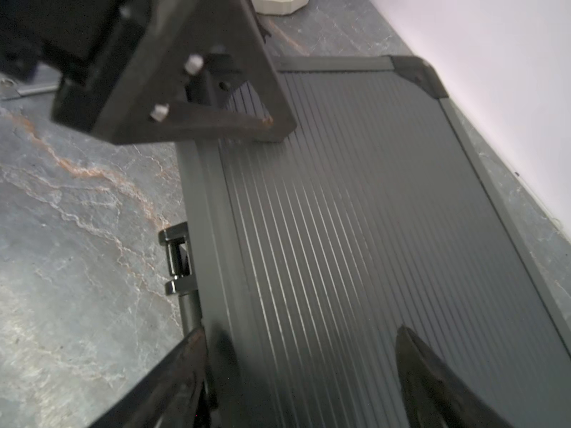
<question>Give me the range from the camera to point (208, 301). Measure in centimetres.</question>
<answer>Depth: 9.8 centimetres.</answer>
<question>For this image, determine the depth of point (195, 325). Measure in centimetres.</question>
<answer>I'd estimate 14.3 centimetres.</answer>
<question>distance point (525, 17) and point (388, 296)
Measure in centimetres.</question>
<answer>The distance is about 37.9 centimetres.</answer>
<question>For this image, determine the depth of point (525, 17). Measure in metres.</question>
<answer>Maybe 0.267 metres.</answer>
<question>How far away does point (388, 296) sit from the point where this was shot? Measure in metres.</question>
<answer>Roughly 0.123 metres.</answer>
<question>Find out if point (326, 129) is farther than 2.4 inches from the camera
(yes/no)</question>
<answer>yes</answer>
